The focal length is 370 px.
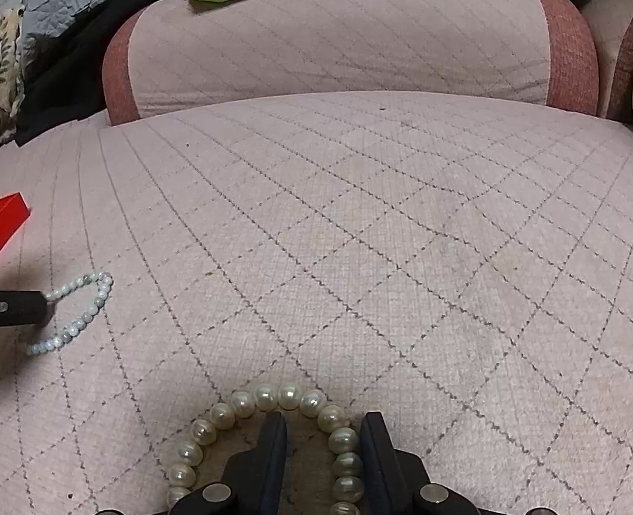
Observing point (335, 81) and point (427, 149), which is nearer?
point (427, 149)

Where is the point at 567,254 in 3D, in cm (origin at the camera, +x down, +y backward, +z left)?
(-0.8, -16.9, -13.7)

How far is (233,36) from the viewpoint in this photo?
448 mm

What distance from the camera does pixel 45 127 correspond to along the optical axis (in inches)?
21.84

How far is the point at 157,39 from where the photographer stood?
18.27 inches

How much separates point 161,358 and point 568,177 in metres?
0.298

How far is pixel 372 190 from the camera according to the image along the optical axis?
228 mm

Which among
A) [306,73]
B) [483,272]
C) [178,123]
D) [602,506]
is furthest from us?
[306,73]

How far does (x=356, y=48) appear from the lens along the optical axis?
43.5 centimetres

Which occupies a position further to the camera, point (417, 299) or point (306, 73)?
point (306, 73)

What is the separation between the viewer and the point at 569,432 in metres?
0.097

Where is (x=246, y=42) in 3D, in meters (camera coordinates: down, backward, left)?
(-0.310, -0.451, 0.097)

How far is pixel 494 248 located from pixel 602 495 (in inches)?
5.13

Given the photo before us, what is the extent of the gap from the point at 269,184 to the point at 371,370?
0.158m

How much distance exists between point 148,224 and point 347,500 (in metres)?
0.213

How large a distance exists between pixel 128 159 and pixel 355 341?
0.322 meters

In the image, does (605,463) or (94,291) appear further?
(94,291)

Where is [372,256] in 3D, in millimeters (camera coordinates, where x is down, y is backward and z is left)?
(-1, -183, -28)

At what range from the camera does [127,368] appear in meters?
0.144

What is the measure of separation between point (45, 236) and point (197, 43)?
0.365 meters

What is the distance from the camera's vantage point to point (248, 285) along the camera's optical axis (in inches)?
6.97

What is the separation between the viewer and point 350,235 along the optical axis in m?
0.198

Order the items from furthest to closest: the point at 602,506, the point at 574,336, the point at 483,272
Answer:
the point at 483,272, the point at 574,336, the point at 602,506
